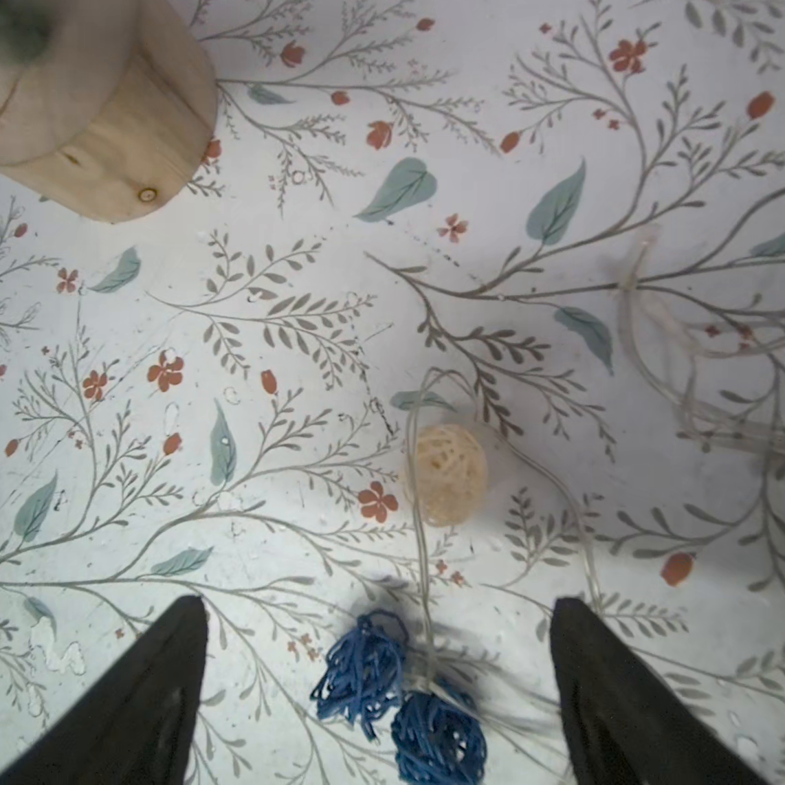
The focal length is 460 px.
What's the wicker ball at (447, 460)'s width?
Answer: 26 mm.
